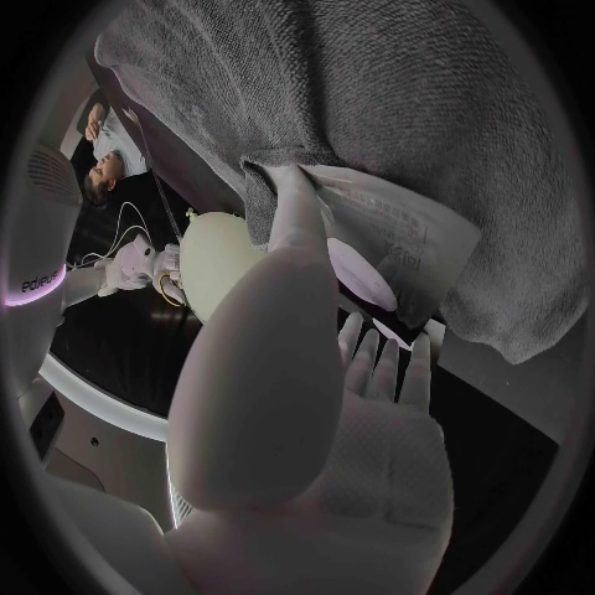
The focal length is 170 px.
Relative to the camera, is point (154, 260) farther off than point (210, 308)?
yes
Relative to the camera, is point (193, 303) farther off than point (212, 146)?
yes
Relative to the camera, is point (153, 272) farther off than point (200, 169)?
yes
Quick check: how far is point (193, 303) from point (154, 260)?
23.2 centimeters or so.
